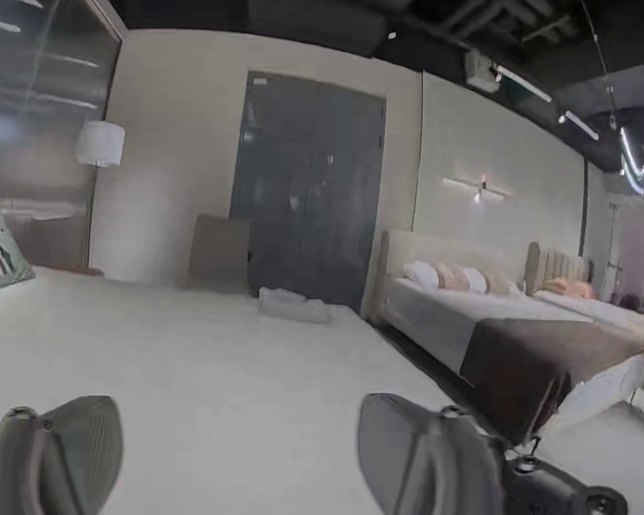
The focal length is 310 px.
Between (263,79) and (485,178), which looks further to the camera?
(485,178)

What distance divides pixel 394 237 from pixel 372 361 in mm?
2311

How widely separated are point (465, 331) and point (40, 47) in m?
3.355

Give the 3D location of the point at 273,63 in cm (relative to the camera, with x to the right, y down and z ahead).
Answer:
(-39.2, -194.2, 272.5)

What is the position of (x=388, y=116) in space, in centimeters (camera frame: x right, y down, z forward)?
(76.1, -147.7, 311.6)

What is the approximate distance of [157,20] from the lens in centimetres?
232.5

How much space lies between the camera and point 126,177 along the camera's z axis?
8.003 feet

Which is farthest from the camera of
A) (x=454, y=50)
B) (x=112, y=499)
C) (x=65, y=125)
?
(x=454, y=50)

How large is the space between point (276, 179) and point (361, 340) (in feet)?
7.075

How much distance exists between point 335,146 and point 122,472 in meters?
3.075

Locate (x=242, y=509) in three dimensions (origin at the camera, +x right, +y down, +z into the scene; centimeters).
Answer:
(-8.0, 32.1, 30.4)

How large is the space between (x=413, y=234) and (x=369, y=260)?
1.728ft

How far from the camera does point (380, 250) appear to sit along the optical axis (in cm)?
321.9

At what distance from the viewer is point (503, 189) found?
359.3cm

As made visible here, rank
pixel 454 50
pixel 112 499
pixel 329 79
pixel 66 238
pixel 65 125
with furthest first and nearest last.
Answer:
1. pixel 454 50
2. pixel 329 79
3. pixel 66 238
4. pixel 65 125
5. pixel 112 499

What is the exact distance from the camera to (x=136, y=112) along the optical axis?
2.406 m

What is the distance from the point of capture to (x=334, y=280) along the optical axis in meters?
3.179

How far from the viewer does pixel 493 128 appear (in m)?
3.482

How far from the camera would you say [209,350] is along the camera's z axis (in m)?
0.752

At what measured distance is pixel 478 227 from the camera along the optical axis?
3522mm

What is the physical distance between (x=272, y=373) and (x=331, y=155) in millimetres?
2640

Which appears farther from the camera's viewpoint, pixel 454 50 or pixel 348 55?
pixel 454 50

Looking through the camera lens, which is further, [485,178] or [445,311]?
[485,178]
